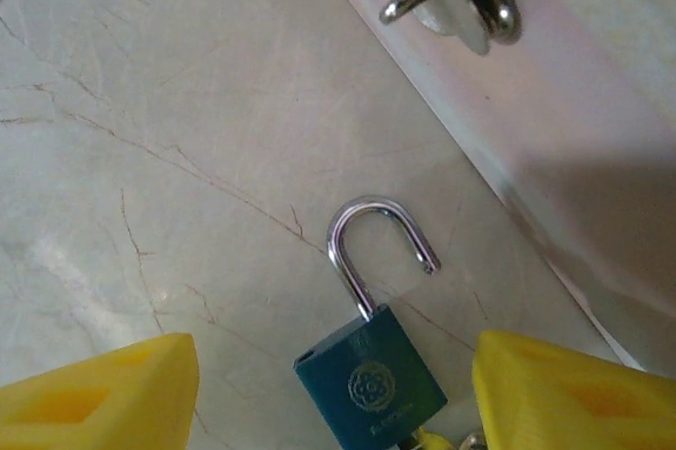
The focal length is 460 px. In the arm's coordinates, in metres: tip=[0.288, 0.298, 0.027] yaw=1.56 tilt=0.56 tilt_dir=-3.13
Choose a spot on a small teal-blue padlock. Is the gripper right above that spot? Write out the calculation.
Small teal-blue padlock: pixel (370, 395)
Spot straight below the gripper: (335, 349)
Gap right in the image ≈ 0.007 m
Gap up in the image ≈ -0.010 m
Image right, in the arm's axes = (cos(yaw), sin(yaw)) = (cos(1.56), sin(1.56)) = (0.011, 1.000)
Image up, in the arm's axes = (-sin(yaw), cos(yaw)) = (-1.000, 0.011)
Move = gap right × image right + gap up × image up = 0.007 × (0.011, 1.000) + (-0.010) × (-1.000, 0.011) = (0.010, 0.007) m
New position = tip + move = (0.288, 0.298) + (0.010, 0.007) = (0.298, 0.305) m
Distance to move = √(0.010² + 0.007²) = 0.012 m
Lined up (within 0.02 m)? 0.012 < 0.02, so yes
